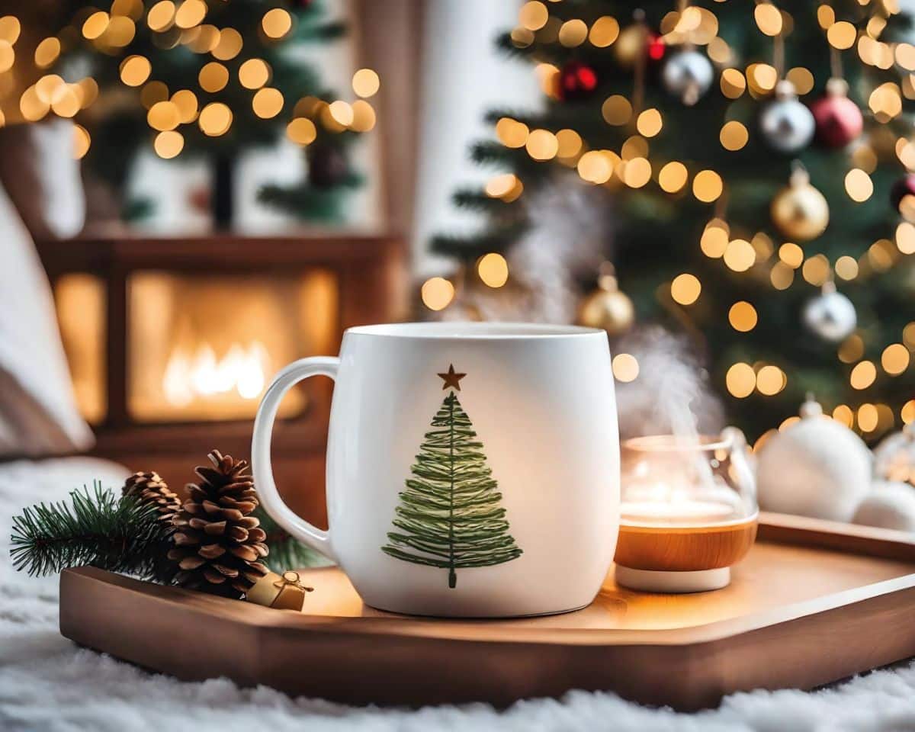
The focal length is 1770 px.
What's the straight distance from the glass candle holder at pixel (685,512) over to the silver ornament ball at pixel (786,120)? -> around 902 mm
Can you tell how far the white ornament ball at pixel (813,467) is from the camera? -> around 943 mm
What's the range from the camera to the silver ornament ball at pixel (786,120)? -> around 1564 mm
If I'm looking through this camera, how far away is the green pine sprig at pixel (92,536)? -> around 716 mm
